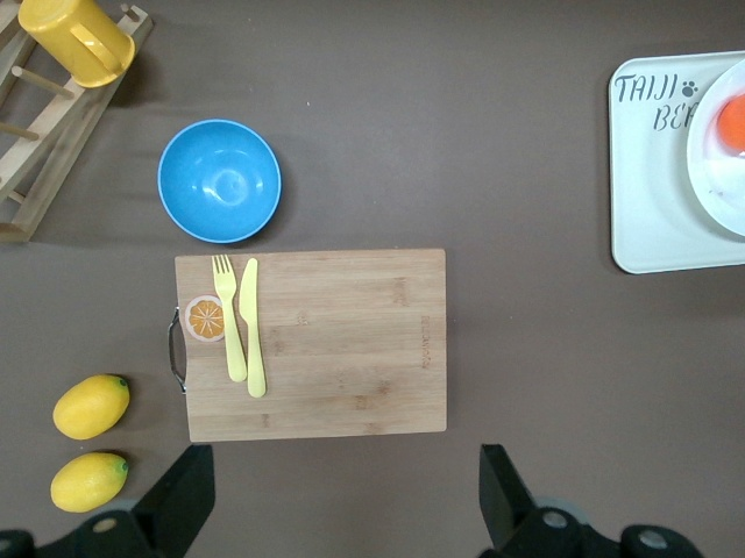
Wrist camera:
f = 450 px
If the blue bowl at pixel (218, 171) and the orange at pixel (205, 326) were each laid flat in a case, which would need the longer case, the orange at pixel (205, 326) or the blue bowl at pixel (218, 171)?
The blue bowl

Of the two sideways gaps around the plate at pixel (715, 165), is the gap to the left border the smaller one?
No

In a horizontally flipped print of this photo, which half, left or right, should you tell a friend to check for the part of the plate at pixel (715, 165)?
Left

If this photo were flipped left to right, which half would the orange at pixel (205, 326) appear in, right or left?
Right

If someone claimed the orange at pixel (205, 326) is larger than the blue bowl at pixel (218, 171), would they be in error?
Yes

